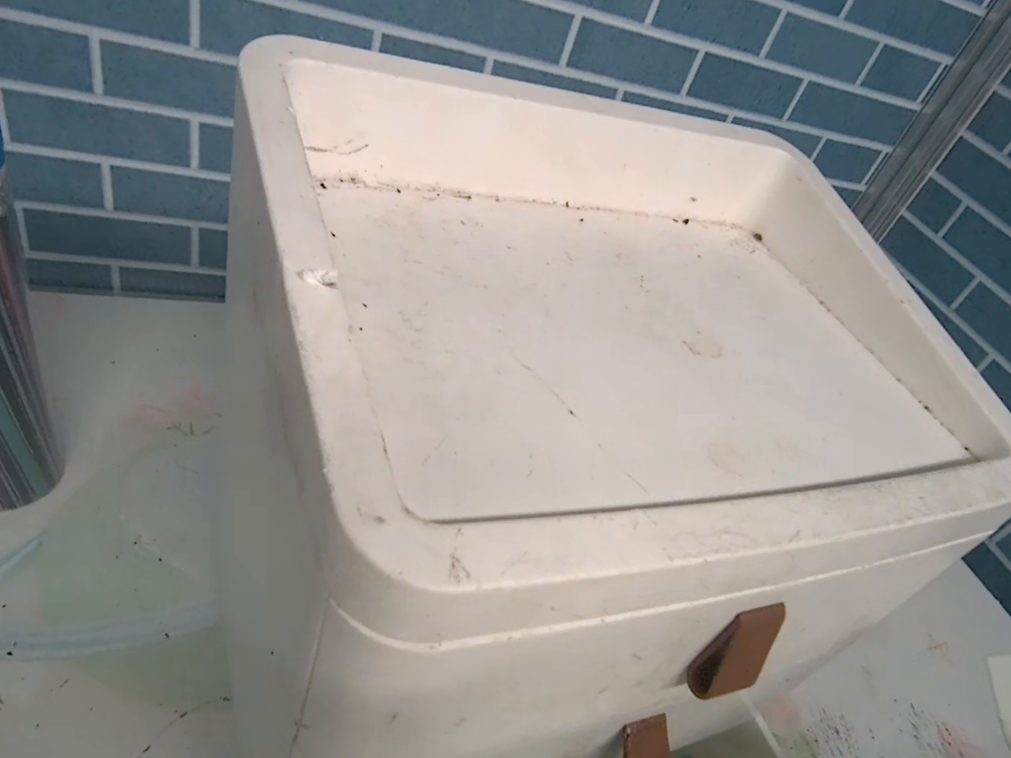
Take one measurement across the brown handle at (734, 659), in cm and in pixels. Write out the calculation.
Actual size ≈ 3.9 cm
Opposite edges: (699, 697), (784, 607)
Size in the image = √((784 − 699)² + (697 − 607)²) = 124 px
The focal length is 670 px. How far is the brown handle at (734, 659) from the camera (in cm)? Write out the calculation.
Depth = focal length × actual size ÷ size in the image = 670 × 3.9 ÷ 124 = 21.1 cm
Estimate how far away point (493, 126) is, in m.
0.265
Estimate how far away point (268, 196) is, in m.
0.185
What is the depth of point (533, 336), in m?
0.222
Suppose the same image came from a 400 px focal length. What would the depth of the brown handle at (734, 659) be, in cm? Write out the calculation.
Depth = focal length × actual size ÷ size in the image = 400 × 3.9 ÷ 124 = 12.6 cm
